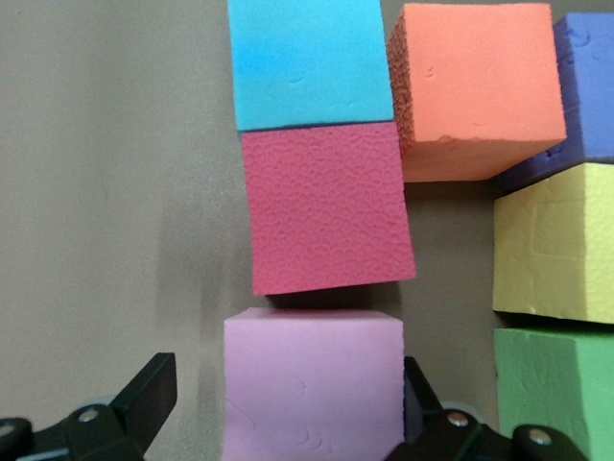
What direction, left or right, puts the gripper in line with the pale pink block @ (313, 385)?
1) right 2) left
1
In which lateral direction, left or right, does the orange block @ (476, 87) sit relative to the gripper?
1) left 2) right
2
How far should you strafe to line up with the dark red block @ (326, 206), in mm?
17 mm to the right.
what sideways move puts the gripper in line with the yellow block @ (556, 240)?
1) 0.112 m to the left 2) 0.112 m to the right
2
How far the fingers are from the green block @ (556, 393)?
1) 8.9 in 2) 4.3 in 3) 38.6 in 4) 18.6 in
2
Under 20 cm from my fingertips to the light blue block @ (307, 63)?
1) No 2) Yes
2
